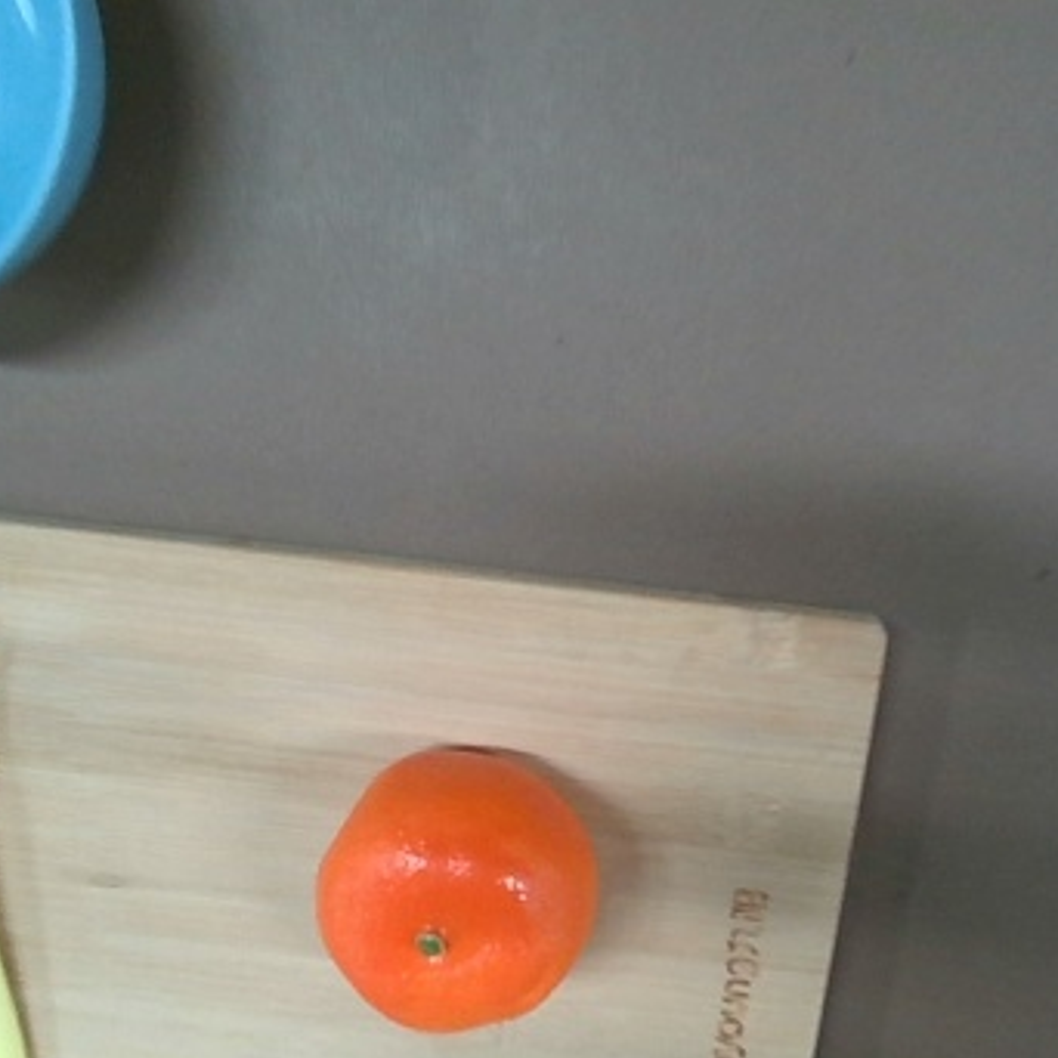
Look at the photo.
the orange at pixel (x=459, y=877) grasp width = 7.1 cm
